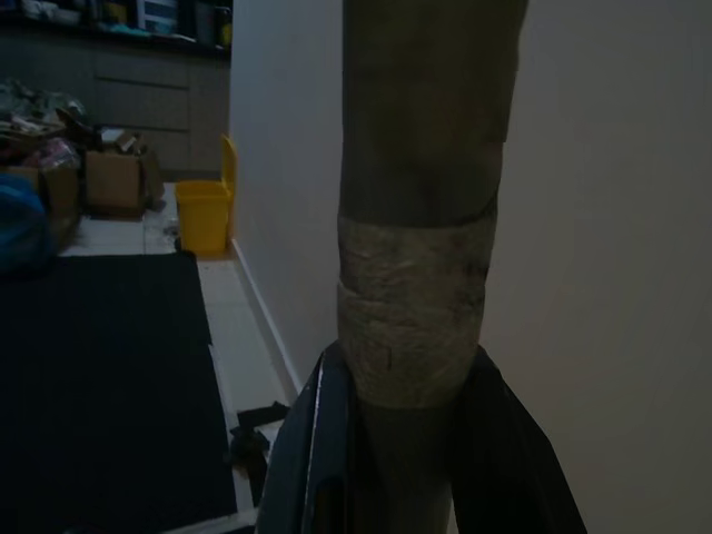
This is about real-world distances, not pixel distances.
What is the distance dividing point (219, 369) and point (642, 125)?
3.822ft

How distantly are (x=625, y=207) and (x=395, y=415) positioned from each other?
0.346m

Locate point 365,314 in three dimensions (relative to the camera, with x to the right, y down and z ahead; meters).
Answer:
(0.002, 0.008, 0.072)

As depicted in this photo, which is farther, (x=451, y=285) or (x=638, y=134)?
(x=638, y=134)

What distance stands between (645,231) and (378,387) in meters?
0.338

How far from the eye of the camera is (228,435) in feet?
3.447

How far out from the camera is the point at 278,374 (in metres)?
1.250

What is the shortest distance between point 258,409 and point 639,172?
3.313 feet

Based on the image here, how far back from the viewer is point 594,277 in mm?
372

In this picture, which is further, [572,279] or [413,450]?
[572,279]

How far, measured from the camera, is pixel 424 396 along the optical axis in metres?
0.072

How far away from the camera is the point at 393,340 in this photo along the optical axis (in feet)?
0.232

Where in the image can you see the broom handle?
(418, 221)

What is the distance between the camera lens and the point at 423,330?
69mm

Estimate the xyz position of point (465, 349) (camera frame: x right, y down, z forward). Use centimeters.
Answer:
(1.8, 1.4, 7.2)

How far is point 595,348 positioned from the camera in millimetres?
373

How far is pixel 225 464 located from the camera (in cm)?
98.1
